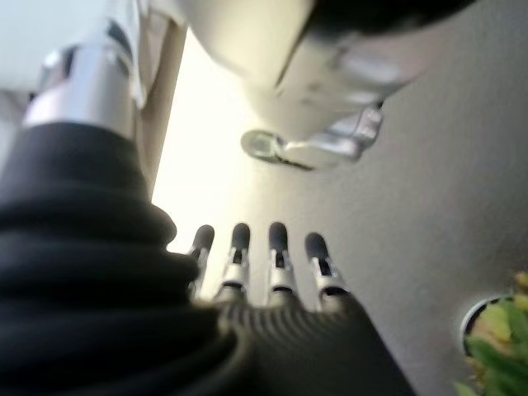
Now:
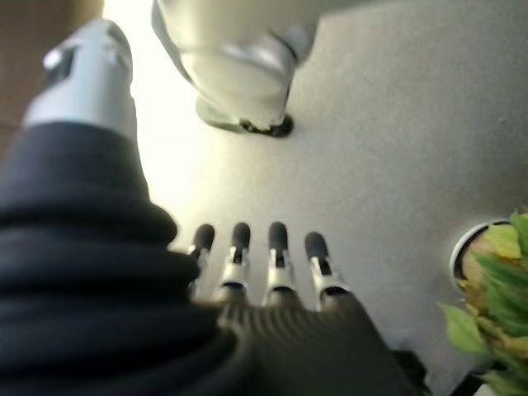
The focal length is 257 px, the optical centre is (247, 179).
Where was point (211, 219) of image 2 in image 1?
hidden
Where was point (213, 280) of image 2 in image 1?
hidden
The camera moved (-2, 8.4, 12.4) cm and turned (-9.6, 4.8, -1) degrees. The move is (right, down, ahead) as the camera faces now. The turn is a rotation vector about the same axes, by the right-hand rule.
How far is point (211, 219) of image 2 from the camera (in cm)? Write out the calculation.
Match in image 1: hidden, so can't triangulate
Depth ≈ 47.4 cm
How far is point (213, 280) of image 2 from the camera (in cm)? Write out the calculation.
Match in image 1: hidden, so can't triangulate
Depth ≈ 49.8 cm
